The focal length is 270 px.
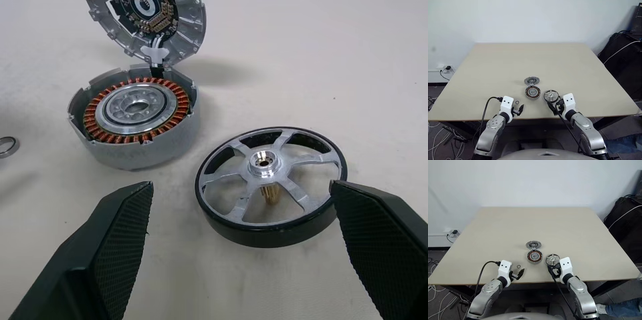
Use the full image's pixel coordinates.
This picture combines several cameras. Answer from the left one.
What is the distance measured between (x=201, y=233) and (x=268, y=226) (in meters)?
0.049

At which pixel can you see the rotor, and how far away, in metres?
(271, 186), 0.152 metres

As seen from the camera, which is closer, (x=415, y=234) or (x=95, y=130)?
(x=415, y=234)

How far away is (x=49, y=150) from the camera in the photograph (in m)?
0.203

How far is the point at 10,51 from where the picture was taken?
304 mm

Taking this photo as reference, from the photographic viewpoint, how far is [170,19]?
189 millimetres

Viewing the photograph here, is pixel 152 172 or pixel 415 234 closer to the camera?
pixel 415 234

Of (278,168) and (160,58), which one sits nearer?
(278,168)

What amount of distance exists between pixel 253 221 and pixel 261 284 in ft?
0.118

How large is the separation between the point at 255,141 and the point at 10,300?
0.546ft

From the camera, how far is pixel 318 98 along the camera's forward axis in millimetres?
224

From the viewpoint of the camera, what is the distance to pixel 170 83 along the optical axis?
21.7 cm

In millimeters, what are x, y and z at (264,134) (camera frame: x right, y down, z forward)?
(36, -18, 179)

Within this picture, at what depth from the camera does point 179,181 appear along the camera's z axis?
0.590 ft

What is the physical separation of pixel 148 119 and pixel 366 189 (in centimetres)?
14.3

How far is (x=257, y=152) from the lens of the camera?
15.1 centimetres

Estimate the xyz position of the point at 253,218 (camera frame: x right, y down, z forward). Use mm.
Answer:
(25, 35, 159)

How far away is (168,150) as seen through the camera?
18.1 centimetres
